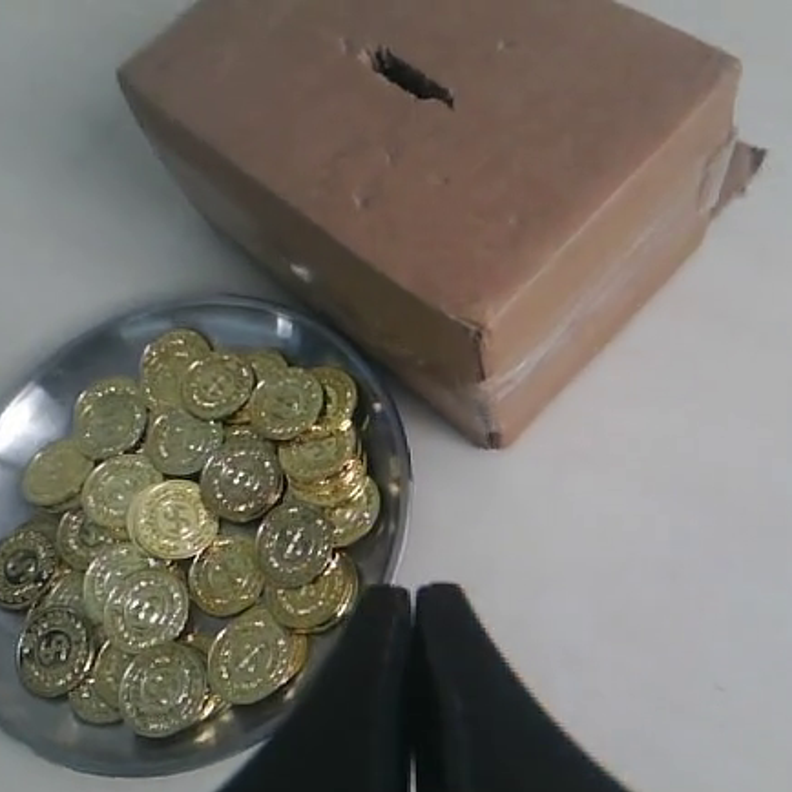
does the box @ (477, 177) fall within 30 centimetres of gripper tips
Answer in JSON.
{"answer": true}

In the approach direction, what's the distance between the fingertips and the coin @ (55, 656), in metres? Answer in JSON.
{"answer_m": 0.202}

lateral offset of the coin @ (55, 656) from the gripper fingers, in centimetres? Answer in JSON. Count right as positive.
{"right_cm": -13.7}

